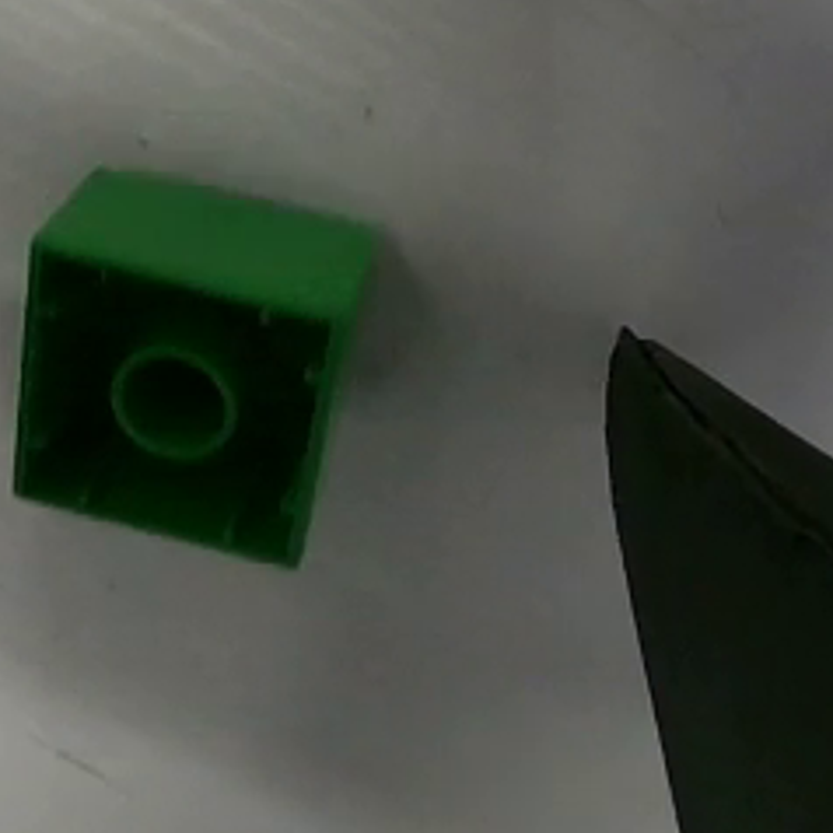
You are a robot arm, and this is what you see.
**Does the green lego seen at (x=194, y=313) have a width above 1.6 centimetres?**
Yes.

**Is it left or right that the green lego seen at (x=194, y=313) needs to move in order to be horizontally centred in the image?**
Right.

